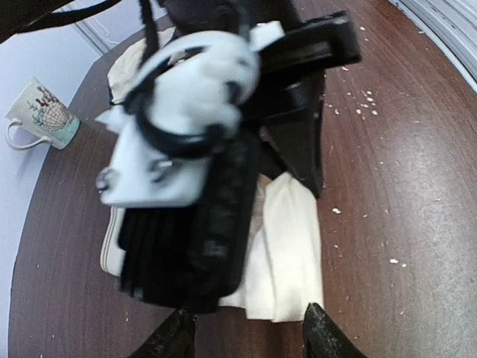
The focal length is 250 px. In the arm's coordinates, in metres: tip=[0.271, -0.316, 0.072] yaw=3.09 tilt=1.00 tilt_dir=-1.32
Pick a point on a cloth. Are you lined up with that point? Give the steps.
Cloth: at (282, 281)
Spot straight below the gripper: (247, 316)
Offset right in the image ≈ 0.009 m
Offset up in the image ≈ 0.016 m
Image right, in the arm's axes = (cos(yaw), sin(yaw)) = (cos(3.09), sin(3.09)) = (-0.999, 0.052)
Image up, in the arm's axes = (-sin(yaw), cos(yaw)) = (-0.052, -0.999)
Move = offset right × image right + offset up × image up = 0.009 × (-0.999, 0.052) + 0.016 × (-0.052, -0.999) = (-0.010, -0.016) m
Goal = tip + move = (0.271, -0.316) + (-0.010, -0.016) = (0.261, -0.332) m
Length of the move = √((-0.010)² + (-0.016)²) = 0.019 m
Lined up (within 0.02 m)? 0.019 < 0.02, so yes
